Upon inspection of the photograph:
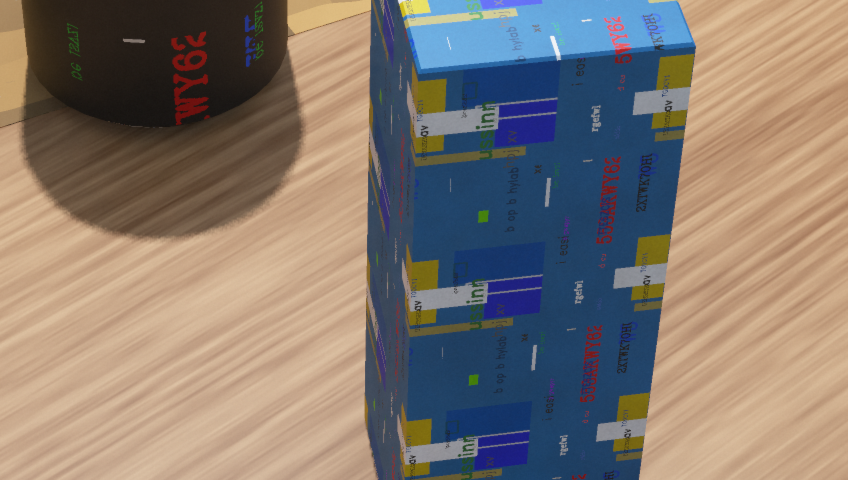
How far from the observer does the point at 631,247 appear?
0.651 m

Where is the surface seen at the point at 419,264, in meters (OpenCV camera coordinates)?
(-0.001, 0.006, 0.641)

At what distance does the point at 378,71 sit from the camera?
0.663 m

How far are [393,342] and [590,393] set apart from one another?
0.055 meters

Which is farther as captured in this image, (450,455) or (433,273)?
(450,455)

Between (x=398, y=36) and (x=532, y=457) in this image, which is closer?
(x=398, y=36)

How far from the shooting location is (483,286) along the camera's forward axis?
651 mm

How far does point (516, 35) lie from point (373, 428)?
18.6 cm

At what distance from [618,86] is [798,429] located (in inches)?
8.00

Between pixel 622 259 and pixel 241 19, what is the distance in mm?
232

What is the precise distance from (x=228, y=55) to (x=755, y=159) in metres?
0.180

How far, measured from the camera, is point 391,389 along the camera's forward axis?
27.81 inches

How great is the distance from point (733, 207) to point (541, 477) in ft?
0.566

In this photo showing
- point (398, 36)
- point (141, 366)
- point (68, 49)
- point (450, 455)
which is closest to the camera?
point (398, 36)

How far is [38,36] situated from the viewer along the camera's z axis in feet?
2.807

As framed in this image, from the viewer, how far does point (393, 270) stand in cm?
67.6

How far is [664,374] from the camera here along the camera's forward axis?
0.793 metres

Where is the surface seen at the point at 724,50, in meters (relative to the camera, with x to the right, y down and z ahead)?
(0.106, -0.067, 0.904)

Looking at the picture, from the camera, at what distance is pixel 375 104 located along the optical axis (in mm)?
676

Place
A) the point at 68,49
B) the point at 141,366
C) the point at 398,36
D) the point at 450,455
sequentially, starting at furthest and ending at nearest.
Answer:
the point at 68,49
the point at 141,366
the point at 450,455
the point at 398,36

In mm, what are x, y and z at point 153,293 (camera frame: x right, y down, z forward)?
(-85, 17, 812)

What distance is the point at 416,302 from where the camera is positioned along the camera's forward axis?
0.651 metres

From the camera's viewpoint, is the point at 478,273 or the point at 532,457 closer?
the point at 478,273
